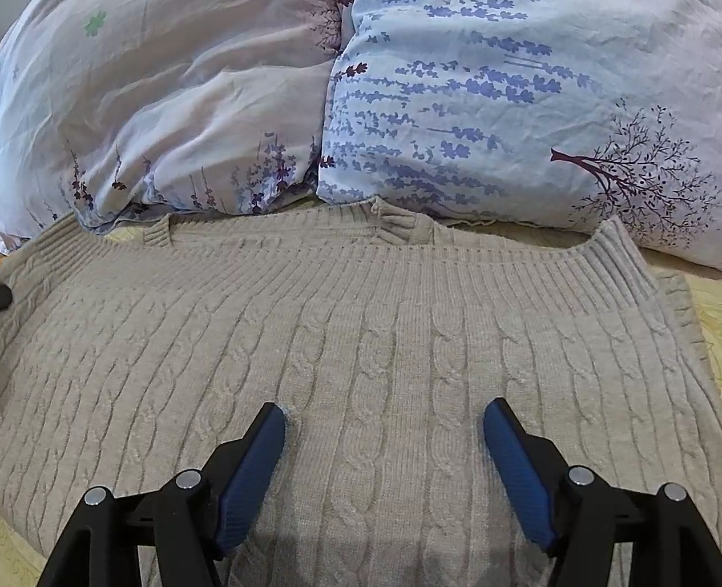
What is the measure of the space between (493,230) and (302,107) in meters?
0.16

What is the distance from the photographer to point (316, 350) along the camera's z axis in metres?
0.14

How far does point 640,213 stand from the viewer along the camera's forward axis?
0.571 feet

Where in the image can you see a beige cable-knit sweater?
[363,346]

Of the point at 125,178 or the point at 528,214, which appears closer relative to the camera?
the point at 528,214

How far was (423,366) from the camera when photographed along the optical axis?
129mm

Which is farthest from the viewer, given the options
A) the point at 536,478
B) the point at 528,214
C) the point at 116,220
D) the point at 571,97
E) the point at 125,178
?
the point at 116,220

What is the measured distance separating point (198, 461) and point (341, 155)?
7.69 inches

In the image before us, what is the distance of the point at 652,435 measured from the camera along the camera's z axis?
9.4 cm

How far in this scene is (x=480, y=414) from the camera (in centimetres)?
11.2

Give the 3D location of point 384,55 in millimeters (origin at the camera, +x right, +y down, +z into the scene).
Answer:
(12, -155, 190)

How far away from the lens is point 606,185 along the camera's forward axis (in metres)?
0.17

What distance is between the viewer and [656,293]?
134mm

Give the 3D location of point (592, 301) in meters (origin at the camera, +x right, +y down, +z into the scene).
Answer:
(0.115, 0.002, 0.149)

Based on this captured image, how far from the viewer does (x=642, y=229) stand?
183 millimetres

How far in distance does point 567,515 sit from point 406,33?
0.806 ft

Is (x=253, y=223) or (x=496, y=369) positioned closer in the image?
(x=496, y=369)

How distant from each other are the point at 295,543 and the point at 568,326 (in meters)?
0.14
